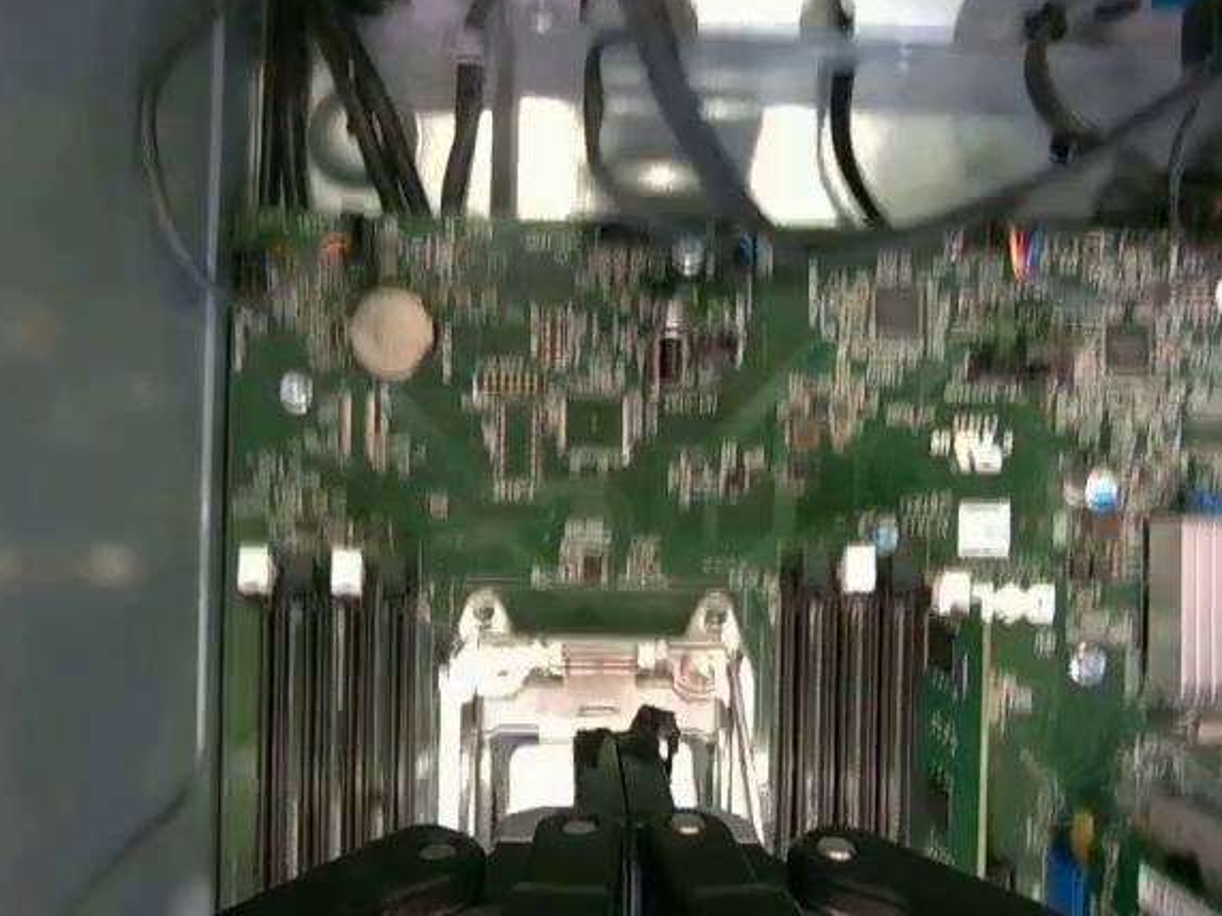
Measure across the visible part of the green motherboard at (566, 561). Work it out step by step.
True size ≈ 22.0 cm
Endpoints: (237, 557), (1151, 570)
Size in pixels = √((1151 − 237)² + (570 − 557)²) = 914 px
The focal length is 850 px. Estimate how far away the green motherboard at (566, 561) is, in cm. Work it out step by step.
Depth = focal length × true size ÷ size in pixels = 850 × 22.0 ÷ 914 = 20.5 cm
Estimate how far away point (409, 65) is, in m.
0.23
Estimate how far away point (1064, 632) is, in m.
0.21
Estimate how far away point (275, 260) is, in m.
0.21
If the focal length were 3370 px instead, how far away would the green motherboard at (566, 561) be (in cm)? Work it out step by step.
Depth = focal length × true size ÷ size in pixels = 3370 × 22.0 ÷ 914 = 81.1 cm
